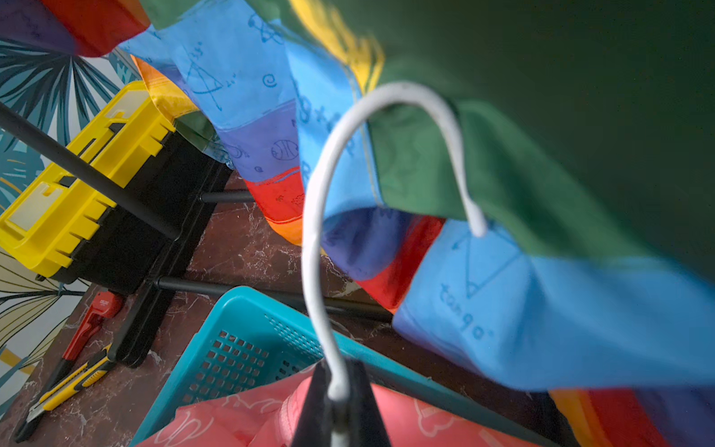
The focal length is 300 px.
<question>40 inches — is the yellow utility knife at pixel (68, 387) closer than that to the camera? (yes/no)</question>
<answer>Yes</answer>
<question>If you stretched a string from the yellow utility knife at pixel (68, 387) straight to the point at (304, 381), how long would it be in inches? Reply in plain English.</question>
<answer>The yellow utility knife at pixel (68, 387) and the point at (304, 381) are 17.9 inches apart.</answer>
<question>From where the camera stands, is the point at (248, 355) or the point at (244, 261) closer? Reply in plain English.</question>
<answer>Measured from the camera, the closer of the point at (248, 355) and the point at (244, 261) is the point at (248, 355).</answer>
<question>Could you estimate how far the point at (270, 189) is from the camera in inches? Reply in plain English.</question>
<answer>The depth of the point at (270, 189) is 8.9 inches.</answer>
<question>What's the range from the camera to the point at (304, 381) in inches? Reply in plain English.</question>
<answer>The camera sees the point at (304, 381) at a depth of 10.2 inches.</answer>
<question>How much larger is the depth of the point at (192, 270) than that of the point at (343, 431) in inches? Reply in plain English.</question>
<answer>The additional distance from the camera to the point at (192, 270), beyond the point at (343, 431), is 17.4 inches.</answer>
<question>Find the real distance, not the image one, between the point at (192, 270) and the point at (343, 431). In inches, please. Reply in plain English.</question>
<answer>The 3D distance between the point at (192, 270) and the point at (343, 431) comes to 20.8 inches.</answer>
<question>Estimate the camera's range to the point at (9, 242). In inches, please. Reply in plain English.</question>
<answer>From the viewpoint of this photo, the point at (9, 242) is 15.7 inches away.</answer>
